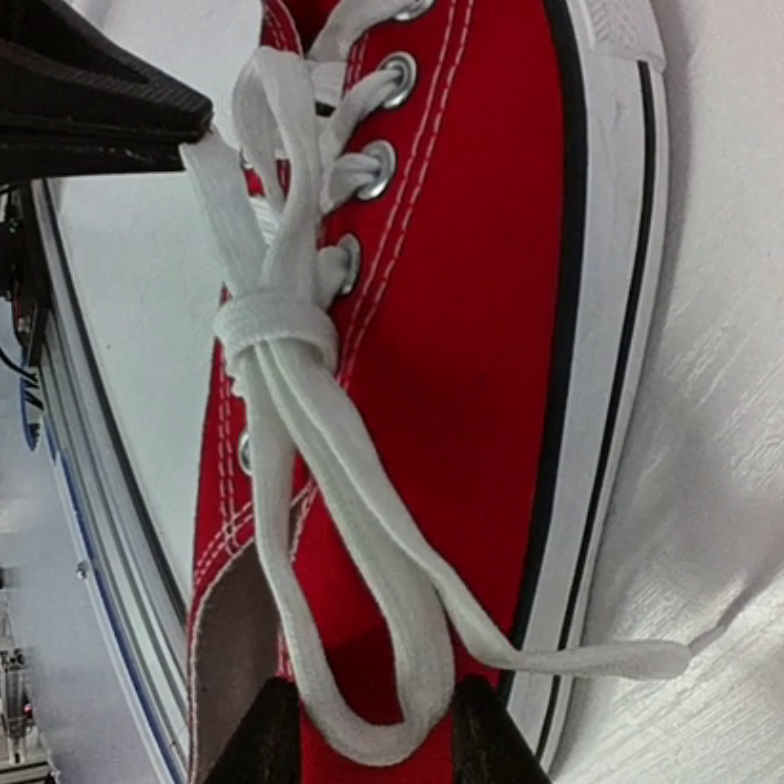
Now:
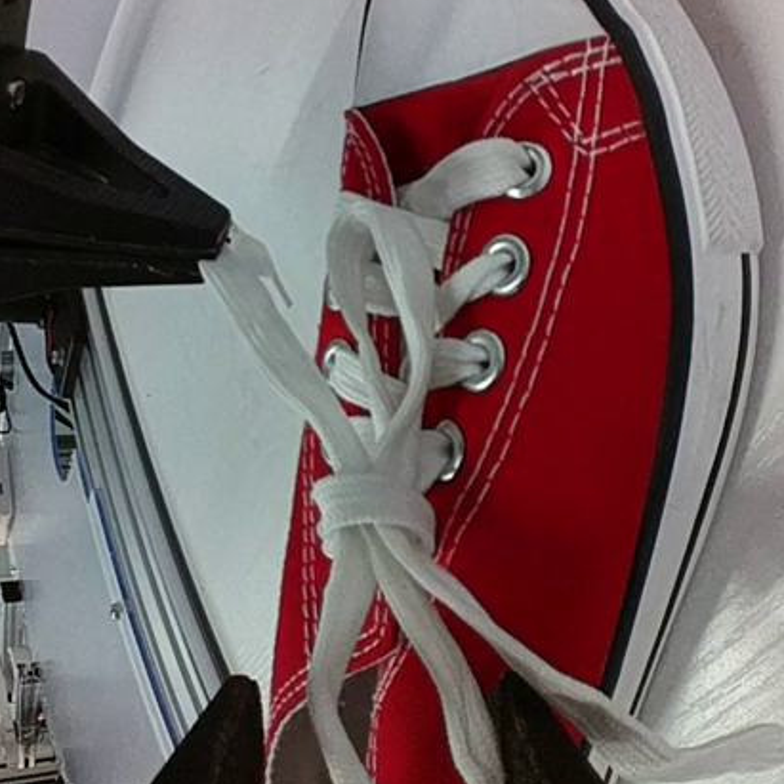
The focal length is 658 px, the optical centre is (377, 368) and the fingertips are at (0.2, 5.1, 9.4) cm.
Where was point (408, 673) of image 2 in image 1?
[317, 515]
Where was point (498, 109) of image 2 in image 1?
out of view
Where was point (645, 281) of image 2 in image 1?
[532, 77]
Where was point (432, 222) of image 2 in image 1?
[332, 65]
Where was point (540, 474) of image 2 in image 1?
[437, 268]
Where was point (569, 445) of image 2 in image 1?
[465, 237]
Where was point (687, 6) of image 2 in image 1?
out of view
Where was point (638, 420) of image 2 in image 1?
[537, 212]
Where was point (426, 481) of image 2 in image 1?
[327, 297]
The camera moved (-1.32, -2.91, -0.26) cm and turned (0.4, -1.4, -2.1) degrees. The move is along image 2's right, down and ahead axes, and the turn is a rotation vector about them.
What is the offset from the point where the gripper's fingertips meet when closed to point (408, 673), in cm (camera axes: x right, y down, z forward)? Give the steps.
Same point in image 1: (317, 515)
Lens distortion: too large to triangulate
Depth: about 10.3 cm
Right of the camera: about 0.5 cm
Down from the camera: about 5.1 cm
From the fingertips = (right, down, depth) - fingertips = (0.5, 5.1, 10.3) - (0.2, 5.1, 9.4) = (0.3, 0.0, 0.9) cm
Between the fingers? maybe
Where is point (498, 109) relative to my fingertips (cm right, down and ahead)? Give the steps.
Same point in image 1: out of view, so can't triangulate
Depth: about 10.2 cm
Right of the camera: about 2.0 cm
Down from the camera: about -4.3 cm
From the fingertips = (right, down, depth) - fingertips = (2.0, -4.3, 10.2) - (0.2, 5.1, 9.4) = (1.8, -9.4, 0.8) cm
Between the fingers? no
